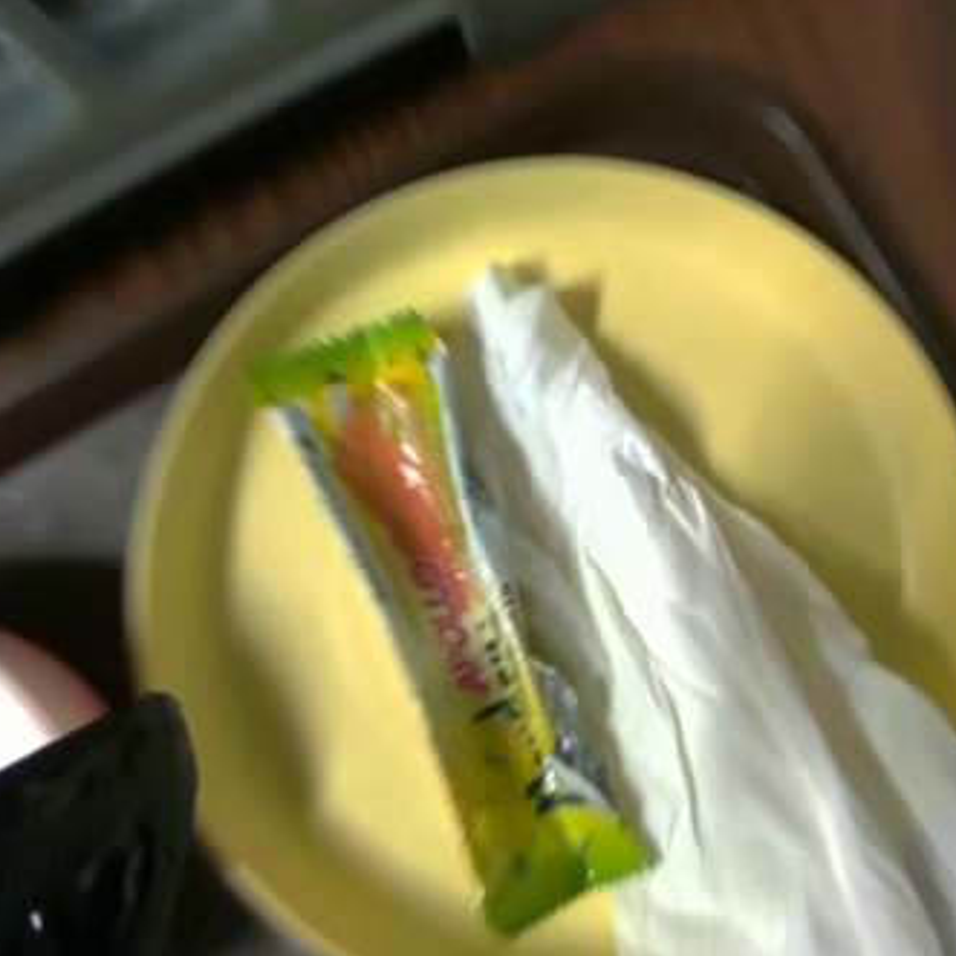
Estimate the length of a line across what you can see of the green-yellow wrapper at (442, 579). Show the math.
Real span ~ 13.3 cm
Opposite edges: (338, 340), (579, 894)
Span in the image = sqrt((579 - 338)**2 + (894 - 340)**2) = 604 px
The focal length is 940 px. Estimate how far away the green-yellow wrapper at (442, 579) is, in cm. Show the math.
Distance = focal length * real span / span in the image = 940 * 13.3 / 604 = 20.7 cm
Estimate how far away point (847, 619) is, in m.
0.209
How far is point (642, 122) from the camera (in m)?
0.237
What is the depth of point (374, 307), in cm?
22.1
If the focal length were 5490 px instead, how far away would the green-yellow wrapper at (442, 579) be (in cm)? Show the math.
Distance = focal length * real span / span in the image = 5490 * 13.3 / 604 = 120.9 cm
